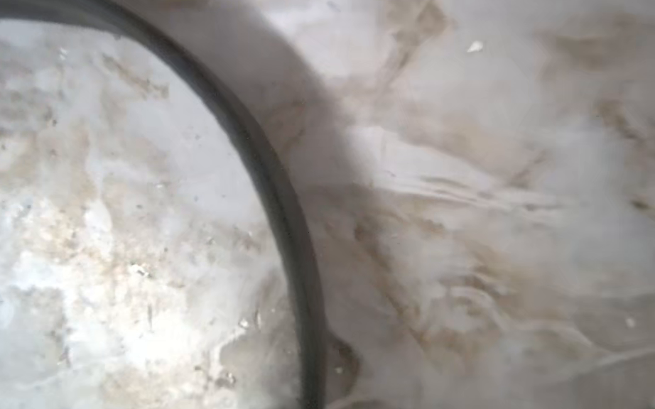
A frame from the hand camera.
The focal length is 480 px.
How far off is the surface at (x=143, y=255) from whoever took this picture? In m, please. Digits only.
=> 0.123
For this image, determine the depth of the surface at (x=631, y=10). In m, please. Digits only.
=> 0.118
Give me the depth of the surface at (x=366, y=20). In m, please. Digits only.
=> 0.120
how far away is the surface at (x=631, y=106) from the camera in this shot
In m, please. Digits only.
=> 0.118
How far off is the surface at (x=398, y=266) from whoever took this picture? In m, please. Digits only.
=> 0.121
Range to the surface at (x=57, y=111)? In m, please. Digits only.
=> 0.123
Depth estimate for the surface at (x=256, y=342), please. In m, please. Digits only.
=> 0.123
